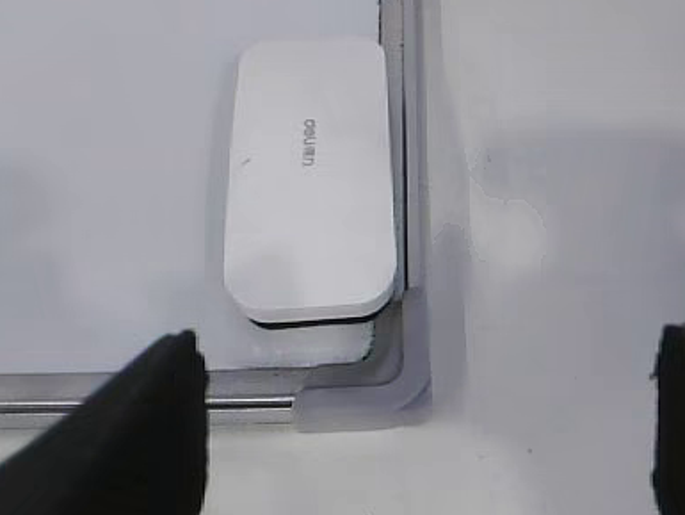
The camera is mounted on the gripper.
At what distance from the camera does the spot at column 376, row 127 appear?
0.343 m
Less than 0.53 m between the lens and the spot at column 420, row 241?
Yes
